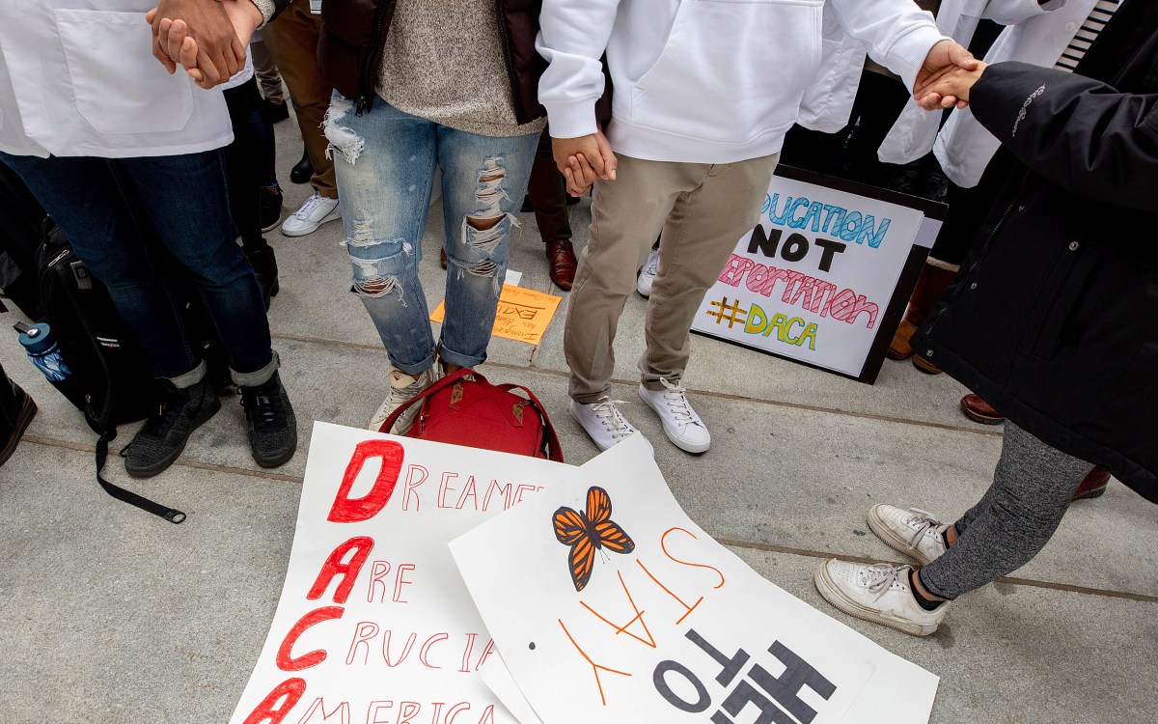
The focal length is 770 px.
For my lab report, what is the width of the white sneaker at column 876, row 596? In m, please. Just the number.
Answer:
0.10
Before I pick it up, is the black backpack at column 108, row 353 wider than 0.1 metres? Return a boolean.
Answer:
True
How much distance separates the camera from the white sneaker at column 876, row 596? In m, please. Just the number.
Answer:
1.23
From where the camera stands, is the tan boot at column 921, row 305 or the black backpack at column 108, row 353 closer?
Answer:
black backpack
